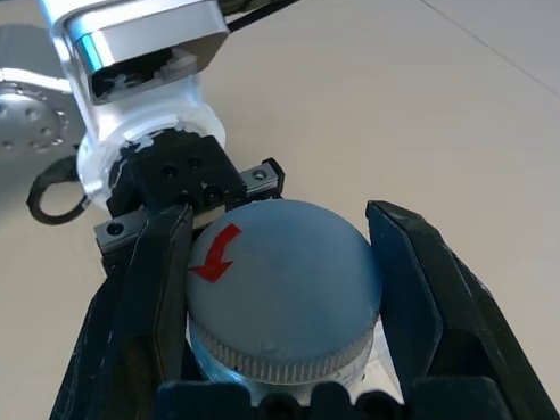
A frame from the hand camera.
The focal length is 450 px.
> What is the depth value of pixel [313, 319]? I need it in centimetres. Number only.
10.9
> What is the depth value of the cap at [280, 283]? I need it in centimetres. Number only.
11.4
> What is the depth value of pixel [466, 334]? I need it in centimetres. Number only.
8.2
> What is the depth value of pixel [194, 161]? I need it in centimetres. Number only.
17.3
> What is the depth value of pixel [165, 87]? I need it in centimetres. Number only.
17.0
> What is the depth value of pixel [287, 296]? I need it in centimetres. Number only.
11.3
